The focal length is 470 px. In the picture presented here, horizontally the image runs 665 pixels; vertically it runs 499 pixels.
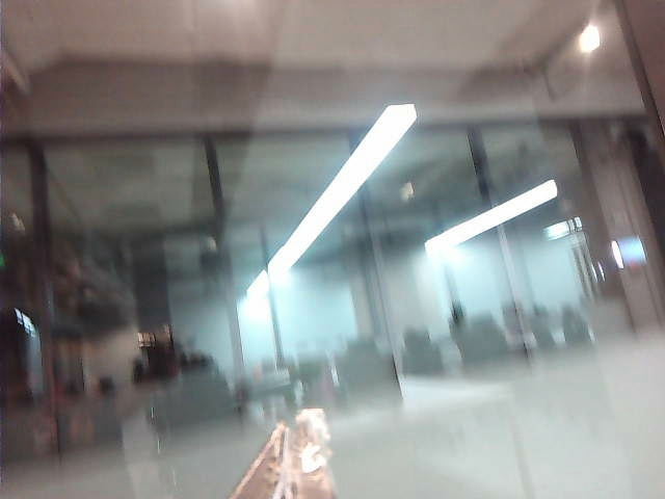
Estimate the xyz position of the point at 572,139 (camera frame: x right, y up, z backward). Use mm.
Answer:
(1593, 738, -3240)

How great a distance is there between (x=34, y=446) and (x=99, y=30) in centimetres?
209.1

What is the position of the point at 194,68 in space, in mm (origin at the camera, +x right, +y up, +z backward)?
(-838, 1049, -2767)

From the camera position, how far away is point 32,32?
7.651 ft

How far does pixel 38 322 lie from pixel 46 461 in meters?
0.701

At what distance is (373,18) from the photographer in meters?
2.401

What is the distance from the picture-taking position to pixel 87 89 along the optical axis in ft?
8.526

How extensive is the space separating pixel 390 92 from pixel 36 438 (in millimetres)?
2701

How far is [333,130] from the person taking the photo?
289.1 cm

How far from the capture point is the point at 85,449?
2.404 metres

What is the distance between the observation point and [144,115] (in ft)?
8.798

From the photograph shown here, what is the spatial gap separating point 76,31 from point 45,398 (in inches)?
73.62

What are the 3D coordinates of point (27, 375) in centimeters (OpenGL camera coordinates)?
(-161.9, -66.5, -246.7)

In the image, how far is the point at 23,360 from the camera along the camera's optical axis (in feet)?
8.160

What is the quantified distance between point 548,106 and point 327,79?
1.440 m

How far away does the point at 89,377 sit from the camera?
2.798 m

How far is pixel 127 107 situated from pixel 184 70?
39.0cm

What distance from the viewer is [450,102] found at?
2995 millimetres
